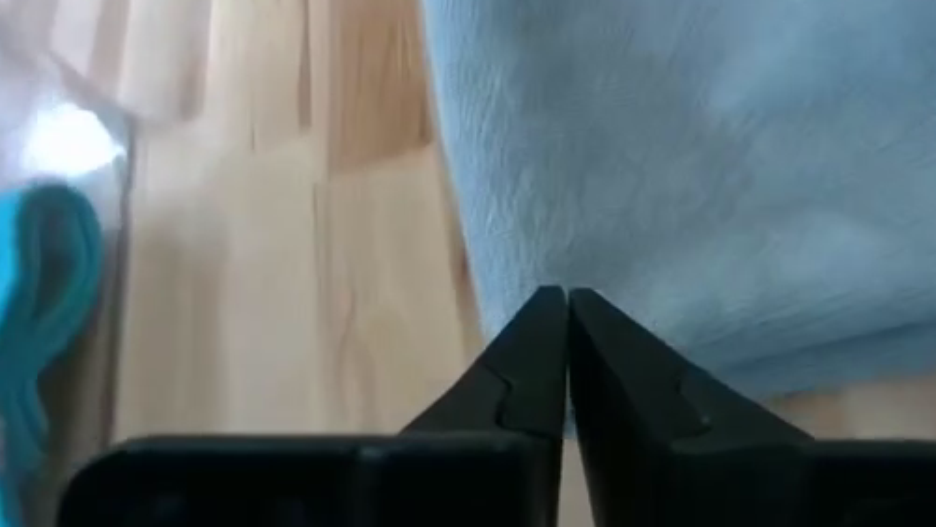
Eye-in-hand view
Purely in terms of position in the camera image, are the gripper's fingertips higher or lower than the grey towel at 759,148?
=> lower
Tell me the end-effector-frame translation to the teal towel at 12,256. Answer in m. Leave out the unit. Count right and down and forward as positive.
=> -0.168, 0.021, 0.073
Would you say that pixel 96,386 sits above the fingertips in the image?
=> no
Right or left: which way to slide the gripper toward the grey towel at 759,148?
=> right
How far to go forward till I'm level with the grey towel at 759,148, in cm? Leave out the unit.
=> 5.2
